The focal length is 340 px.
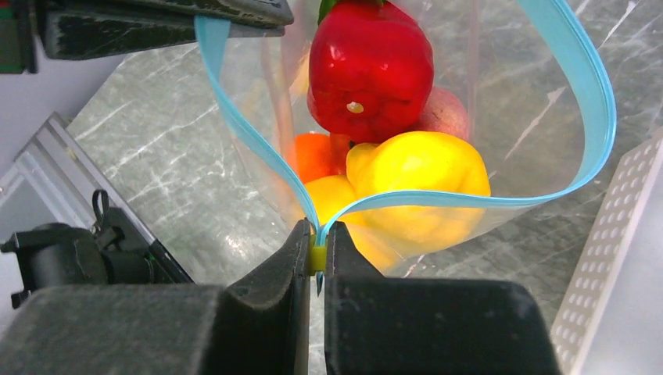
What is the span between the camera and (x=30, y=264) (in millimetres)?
284

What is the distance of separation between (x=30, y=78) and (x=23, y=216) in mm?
196

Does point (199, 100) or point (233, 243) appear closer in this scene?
point (233, 243)

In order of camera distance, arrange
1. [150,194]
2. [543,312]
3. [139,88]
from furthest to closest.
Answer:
[139,88]
[150,194]
[543,312]

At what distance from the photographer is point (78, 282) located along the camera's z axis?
298 millimetres

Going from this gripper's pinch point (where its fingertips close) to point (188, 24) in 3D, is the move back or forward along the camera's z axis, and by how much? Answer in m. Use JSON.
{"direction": "back", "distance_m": 0.036}

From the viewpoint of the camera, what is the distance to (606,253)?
0.870 ft

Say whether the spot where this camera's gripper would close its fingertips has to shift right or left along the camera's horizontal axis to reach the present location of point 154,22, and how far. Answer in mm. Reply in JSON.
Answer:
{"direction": "left", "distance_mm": 52}

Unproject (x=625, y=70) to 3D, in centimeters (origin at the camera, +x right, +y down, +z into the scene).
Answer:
(29.0, -11.6, 33.8)

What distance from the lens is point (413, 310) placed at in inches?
1.26

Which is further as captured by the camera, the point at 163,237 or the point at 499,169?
the point at 163,237

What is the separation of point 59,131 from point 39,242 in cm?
29.4

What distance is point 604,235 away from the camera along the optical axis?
283 mm

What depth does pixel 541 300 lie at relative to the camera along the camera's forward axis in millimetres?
317

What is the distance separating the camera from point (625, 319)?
0.298 m

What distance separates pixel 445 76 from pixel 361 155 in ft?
0.790

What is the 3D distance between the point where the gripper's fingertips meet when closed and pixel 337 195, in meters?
0.050

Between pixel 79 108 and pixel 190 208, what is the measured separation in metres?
0.281

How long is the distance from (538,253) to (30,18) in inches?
14.93

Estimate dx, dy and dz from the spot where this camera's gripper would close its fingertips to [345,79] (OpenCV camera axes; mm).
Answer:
(9, -70, 13)

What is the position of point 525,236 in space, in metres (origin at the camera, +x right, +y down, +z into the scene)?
(0.185, 0.049, 0.331)

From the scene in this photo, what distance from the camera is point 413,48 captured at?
0.535 feet

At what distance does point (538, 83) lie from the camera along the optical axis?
35.5cm

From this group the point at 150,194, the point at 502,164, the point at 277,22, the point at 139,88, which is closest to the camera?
the point at 277,22

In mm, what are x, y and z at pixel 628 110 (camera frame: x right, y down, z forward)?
(287, -74, 331)

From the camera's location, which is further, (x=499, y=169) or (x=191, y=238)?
(x=191, y=238)

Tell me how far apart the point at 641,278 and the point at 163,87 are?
23.23 inches
